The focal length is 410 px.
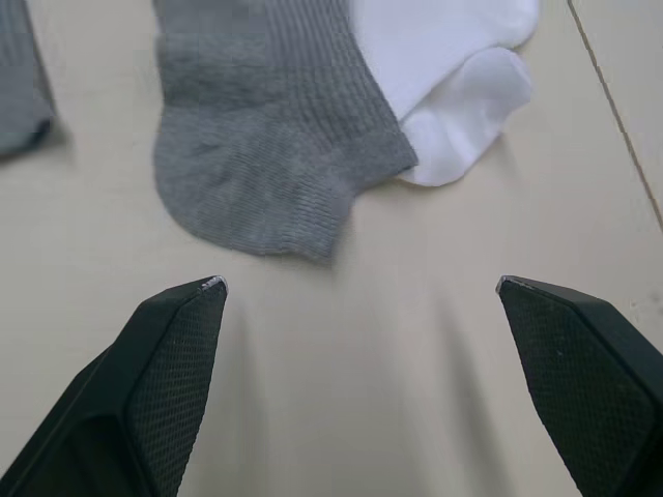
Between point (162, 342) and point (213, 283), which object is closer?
point (162, 342)

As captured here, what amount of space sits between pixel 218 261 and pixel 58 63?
0.090 metres

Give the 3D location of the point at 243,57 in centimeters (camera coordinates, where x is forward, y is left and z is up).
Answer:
(15.0, 3.2, 7.0)

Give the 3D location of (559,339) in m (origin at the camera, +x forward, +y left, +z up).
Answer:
(0.076, -0.043, -0.018)

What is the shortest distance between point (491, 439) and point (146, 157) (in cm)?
16.3

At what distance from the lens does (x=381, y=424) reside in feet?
0.463

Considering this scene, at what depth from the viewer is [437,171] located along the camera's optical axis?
16.9cm

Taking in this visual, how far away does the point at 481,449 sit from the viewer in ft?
0.488

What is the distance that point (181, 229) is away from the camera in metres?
0.137

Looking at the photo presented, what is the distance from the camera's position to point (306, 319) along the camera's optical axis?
14.2cm

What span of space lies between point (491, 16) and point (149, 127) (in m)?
0.177

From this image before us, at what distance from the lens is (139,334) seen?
6.7 centimetres

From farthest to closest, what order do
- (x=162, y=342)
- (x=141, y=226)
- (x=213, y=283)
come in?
1. (x=141, y=226)
2. (x=213, y=283)
3. (x=162, y=342)

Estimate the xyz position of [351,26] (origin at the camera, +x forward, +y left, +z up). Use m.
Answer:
(0.177, -0.009, 0.096)

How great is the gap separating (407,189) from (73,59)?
0.133 metres

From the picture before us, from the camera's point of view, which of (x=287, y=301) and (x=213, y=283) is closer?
(x=213, y=283)

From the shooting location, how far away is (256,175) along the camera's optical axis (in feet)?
0.468

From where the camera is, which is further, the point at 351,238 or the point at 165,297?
the point at 351,238

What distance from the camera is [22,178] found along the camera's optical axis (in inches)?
5.08

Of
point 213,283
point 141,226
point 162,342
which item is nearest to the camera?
point 162,342

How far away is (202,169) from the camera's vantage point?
140 mm

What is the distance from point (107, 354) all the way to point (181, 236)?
0.077 metres

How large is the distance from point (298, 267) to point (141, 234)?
5.4 cm
